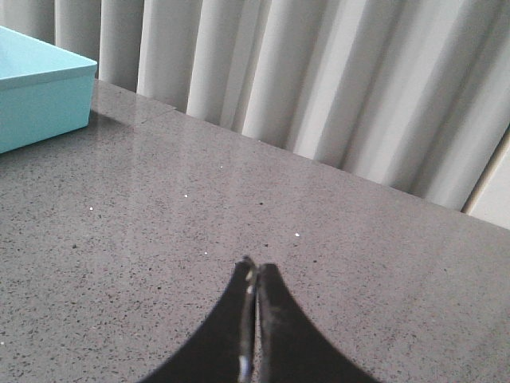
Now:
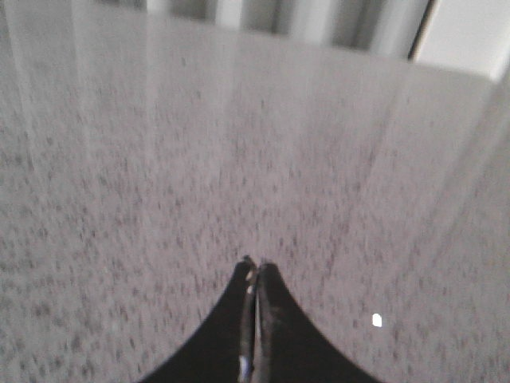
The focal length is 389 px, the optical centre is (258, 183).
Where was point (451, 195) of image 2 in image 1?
out of view
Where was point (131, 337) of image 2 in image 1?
out of view
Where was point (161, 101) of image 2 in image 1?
[237, 255]
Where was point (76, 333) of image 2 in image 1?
out of view
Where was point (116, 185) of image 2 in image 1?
hidden
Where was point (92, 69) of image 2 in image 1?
[192, 213]
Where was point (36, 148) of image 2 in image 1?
[149, 299]
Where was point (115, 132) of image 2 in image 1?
[201, 288]
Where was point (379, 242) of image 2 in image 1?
out of view
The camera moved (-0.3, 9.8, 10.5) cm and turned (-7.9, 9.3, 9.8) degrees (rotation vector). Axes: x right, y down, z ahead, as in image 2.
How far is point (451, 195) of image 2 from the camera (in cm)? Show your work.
Same point in image 1: out of view, so can't triangulate
Depth ≈ 28.0 cm
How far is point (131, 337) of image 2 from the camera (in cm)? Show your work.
Same point in image 1: out of view, so can't triangulate
Depth ≈ 15.1 cm
